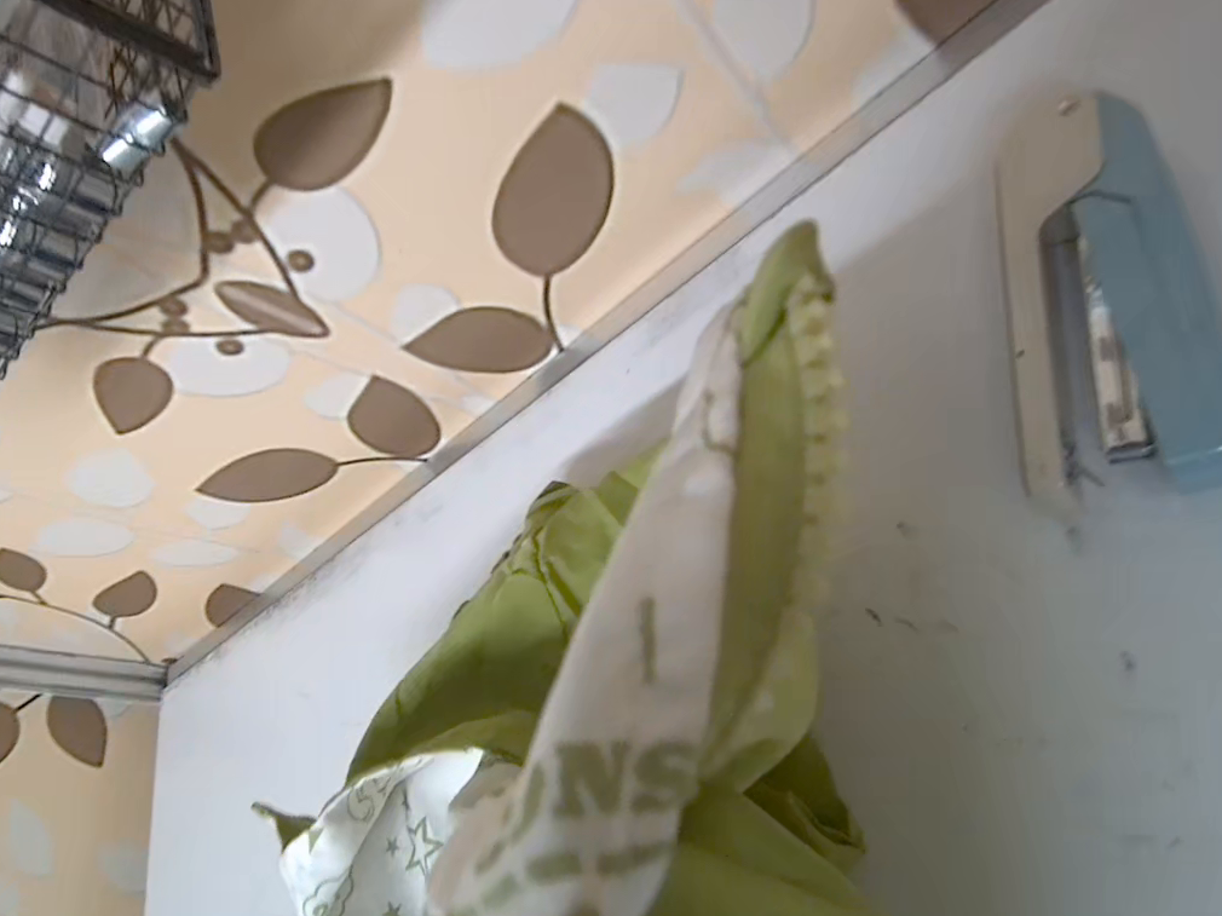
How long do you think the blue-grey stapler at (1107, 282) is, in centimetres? 13.4cm
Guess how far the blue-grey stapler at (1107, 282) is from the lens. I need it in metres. 0.292m
